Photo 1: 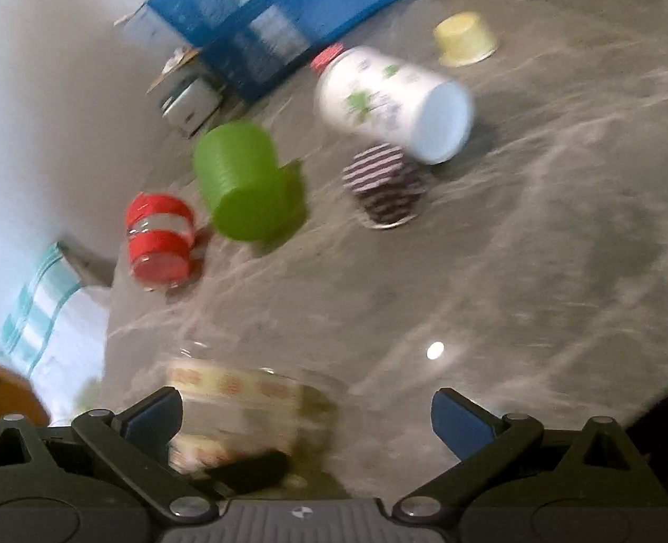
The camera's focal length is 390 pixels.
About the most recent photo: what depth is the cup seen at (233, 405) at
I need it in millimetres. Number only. 148
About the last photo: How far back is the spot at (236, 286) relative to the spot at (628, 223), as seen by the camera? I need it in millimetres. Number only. 143
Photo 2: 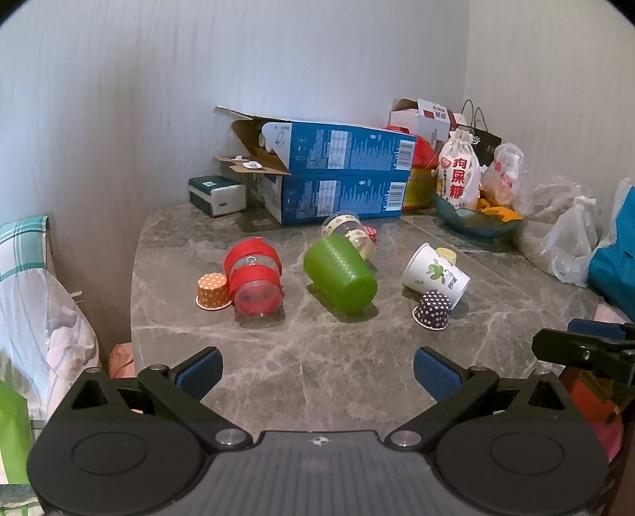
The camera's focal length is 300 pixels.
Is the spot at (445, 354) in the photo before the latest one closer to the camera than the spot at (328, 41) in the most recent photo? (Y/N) Y
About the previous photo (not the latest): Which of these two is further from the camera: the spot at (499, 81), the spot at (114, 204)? spot at (114, 204)
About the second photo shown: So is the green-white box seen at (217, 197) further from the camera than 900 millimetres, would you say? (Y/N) N
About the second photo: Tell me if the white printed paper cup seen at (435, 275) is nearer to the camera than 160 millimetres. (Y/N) N
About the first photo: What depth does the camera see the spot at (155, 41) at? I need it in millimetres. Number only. 374
